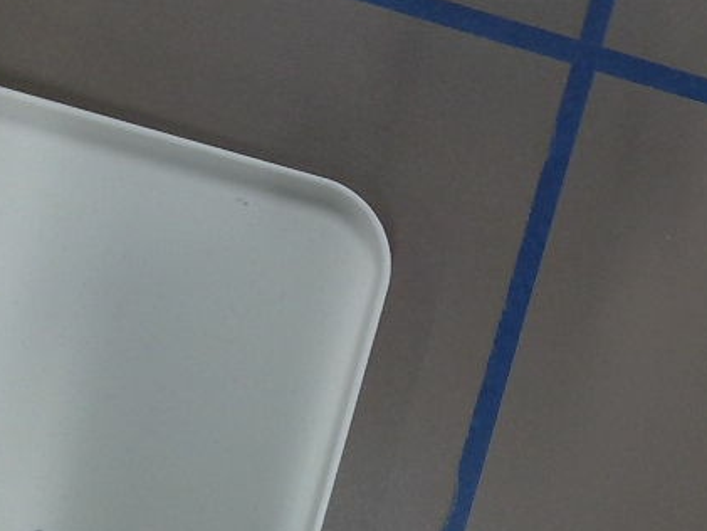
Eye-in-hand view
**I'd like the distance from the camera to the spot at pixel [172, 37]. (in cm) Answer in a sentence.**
From the viewpoint of this photo, the spot at pixel [172, 37] is 32.2 cm away.

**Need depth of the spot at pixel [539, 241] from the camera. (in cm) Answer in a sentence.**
In this image, the depth of the spot at pixel [539, 241] is roughly 32.0 cm.

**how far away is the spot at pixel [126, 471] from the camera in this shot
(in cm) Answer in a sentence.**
The spot at pixel [126, 471] appears at a camera distance of 32.4 cm.

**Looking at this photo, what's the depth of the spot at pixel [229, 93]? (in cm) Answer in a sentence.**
The spot at pixel [229, 93] appears at a camera distance of 32.1 cm.

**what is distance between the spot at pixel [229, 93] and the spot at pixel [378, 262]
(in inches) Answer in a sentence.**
The direct distance between the spot at pixel [229, 93] and the spot at pixel [378, 262] works out to 3.6 in.

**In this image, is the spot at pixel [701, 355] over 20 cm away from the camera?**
yes

